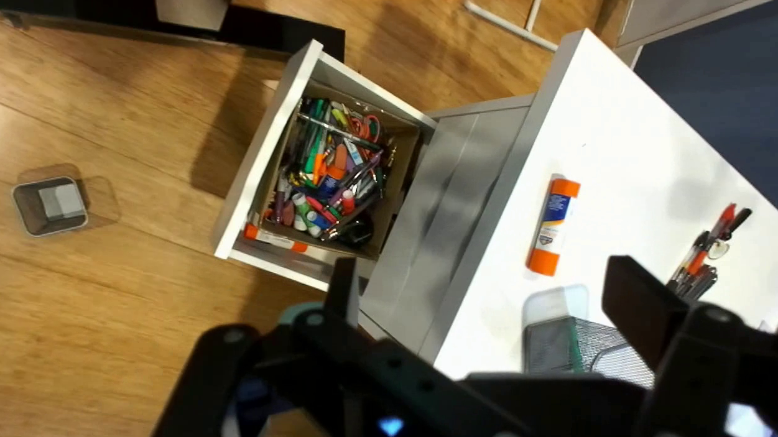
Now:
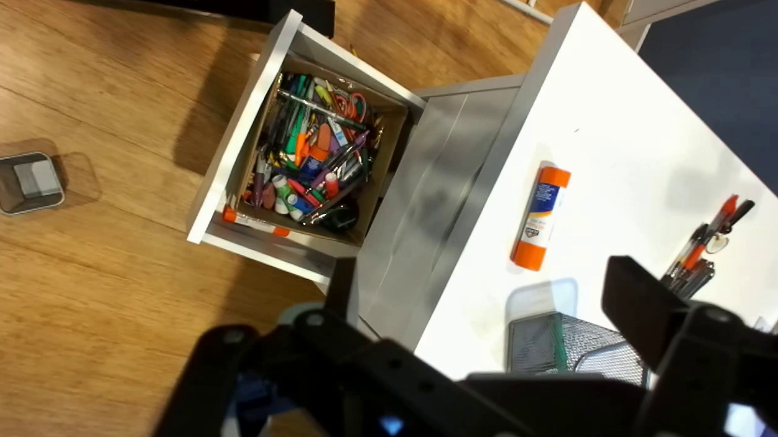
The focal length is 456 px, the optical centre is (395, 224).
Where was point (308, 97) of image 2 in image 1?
[326, 119]
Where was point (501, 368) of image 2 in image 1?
[518, 370]
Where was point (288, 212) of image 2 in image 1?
[307, 229]
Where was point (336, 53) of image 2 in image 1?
[353, 78]
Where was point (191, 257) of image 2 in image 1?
[206, 276]
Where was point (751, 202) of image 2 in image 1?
[748, 210]
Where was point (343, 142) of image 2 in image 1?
[358, 161]
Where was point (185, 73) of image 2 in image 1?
[202, 100]
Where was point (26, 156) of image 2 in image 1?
[52, 180]
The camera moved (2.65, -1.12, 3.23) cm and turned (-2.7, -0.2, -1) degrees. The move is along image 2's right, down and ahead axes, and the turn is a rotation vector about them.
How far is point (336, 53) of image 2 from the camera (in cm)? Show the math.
In image 1: (353, 78)
Lens distortion: small
With the camera's turn undone = (353, 78) rotated by (2.7, 0.2, 1) degrees = (357, 53)
Parallax in x = 357 − 336 = 21 px
Pixels from centre = 357 − 395 = -38 px
Depth = (focal length × move right − pixels from centre × move ahead) / parallax = (456 × 2.65 − (-38) × 3.23) / 21 = (1208.4 − (-122.74)) / 21 = 1331.14 / 21 = 63.4 cm
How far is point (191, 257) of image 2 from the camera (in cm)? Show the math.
In image 1: (206, 276)
Lens distortion: small
With the camera's turn undone = (206, 276) rotated by (2.7, 0.2, 1) degrees = (208, 251)
Parallax in x = 208 − 191 = 17 px
Pixels from centre = 208 − 395 = -187 px
Depth = (focal length × move right − pixels from centre × move ahead) / parallax = (456 × 2.65 − (-187) × 3.23) / 17 = (1208.4 − (-604.01)) / 17 = 1812.41 / 17 = 106.6 cm
